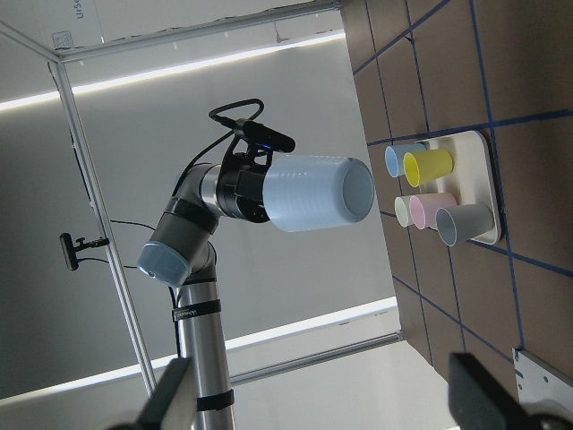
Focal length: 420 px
Prompt: How far from the camera would you say pixel 420,170 is? Answer in a sentence.
Response: Its depth is about 2.8 feet.

Prompt: Measure pixel 420,170 to pixel 486,304, straight line. Tell me briefly.
Response: Straight line: 1.1 feet.

Prompt: From where this photo was taken, how far away is pixel 62,383? Tell me briefly.
Response: Approximately 8.8 feet.

Prompt: Give the depth of pixel 104,382 relative to the camera. Tell me briefly.
Response: 8.8 feet or so.

Prompt: For pixel 486,304 and pixel 486,137, which is farther from the camera? Answer in a sentence.
Response: Pixel 486,304 is more distant.

Prompt: Tell me the distance from the viewpoint to pixel 7,149. Tell me briefly.
Response: Roughly 8.1 feet.

Prompt: What's the range from the camera to pixel 69,263? Tell me briefly.
Response: Around 4.4 feet.

